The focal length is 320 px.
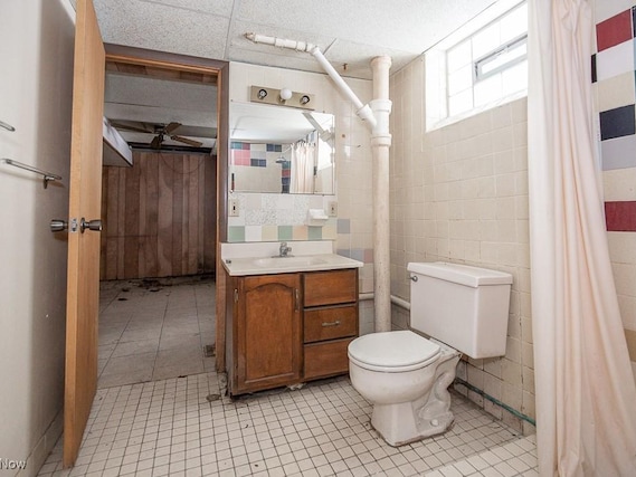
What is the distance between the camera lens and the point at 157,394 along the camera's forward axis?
198cm

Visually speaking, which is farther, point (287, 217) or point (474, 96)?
point (287, 217)

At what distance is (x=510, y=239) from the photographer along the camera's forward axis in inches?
62.4

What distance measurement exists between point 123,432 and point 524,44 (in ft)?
9.31

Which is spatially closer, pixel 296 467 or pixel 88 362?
pixel 296 467

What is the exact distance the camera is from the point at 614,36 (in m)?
1.19

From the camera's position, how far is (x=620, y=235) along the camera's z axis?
1.20 m

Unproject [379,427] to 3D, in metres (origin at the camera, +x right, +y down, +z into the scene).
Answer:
(0.30, 0.92, 1.57)

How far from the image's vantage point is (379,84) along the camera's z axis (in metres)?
2.23

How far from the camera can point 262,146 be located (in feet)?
7.71

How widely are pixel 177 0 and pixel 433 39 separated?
1481mm

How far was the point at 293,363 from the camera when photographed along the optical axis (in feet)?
6.26

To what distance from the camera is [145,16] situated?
1.77 meters

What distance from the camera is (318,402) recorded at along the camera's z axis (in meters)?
1.86

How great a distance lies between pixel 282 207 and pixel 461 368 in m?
1.59

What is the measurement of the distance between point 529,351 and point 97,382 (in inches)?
98.9

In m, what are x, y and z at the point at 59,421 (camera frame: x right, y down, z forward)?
(-1.27, 0.90, 1.60)

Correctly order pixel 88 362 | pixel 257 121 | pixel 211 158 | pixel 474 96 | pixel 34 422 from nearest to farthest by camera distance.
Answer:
pixel 34 422
pixel 88 362
pixel 474 96
pixel 257 121
pixel 211 158

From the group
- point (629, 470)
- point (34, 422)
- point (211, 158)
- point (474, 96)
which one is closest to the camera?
point (629, 470)

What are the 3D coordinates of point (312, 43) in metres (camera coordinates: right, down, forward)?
(-0.03, -1.26, 2.08)

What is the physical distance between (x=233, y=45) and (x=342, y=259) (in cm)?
156

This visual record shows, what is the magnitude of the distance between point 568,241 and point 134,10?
233 centimetres
